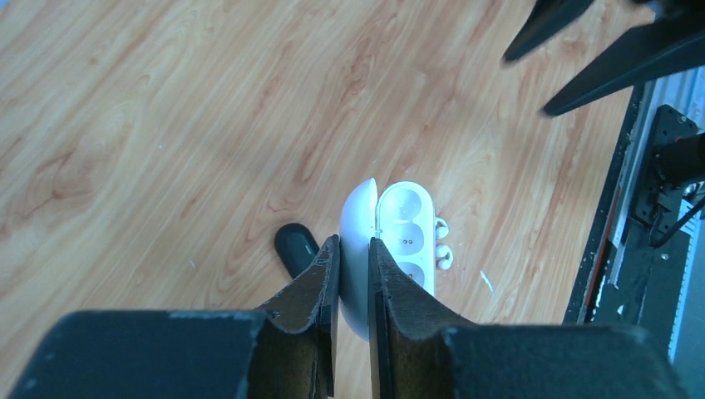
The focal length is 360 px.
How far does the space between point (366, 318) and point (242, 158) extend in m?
0.295

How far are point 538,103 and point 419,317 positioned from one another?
0.510 m

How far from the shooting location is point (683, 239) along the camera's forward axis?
0.504 metres

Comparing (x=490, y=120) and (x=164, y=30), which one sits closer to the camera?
(x=164, y=30)

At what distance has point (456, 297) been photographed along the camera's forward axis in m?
0.411

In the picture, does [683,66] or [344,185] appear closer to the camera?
[683,66]

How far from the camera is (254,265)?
0.367 m

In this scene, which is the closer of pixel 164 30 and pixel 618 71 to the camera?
pixel 618 71

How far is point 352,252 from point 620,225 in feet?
1.648

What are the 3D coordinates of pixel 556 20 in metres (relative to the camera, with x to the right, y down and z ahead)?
(0.105, -0.098, 0.190)

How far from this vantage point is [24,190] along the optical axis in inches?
13.05

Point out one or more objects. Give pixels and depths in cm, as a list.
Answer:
- open white case [406,229]: 15.0 cm

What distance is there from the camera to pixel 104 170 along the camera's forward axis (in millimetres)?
351

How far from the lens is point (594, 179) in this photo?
49.2 centimetres

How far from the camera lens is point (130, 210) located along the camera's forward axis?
350mm

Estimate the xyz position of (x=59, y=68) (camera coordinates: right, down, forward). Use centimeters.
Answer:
(-30.3, -13.6, 35.9)

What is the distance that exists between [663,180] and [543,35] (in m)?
0.458

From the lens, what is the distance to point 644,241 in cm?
48.9
